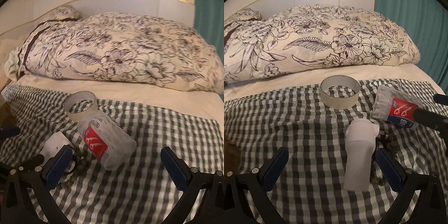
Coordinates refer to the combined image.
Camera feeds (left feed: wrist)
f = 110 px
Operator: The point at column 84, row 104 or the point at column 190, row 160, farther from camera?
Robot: point at column 84, row 104
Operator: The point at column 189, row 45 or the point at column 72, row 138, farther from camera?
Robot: point at column 189, row 45
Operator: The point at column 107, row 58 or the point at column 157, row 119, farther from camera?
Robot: point at column 107, row 58
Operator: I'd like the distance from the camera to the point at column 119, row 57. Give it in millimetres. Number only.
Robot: 289
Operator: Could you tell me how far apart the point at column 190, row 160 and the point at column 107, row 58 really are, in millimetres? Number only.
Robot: 335
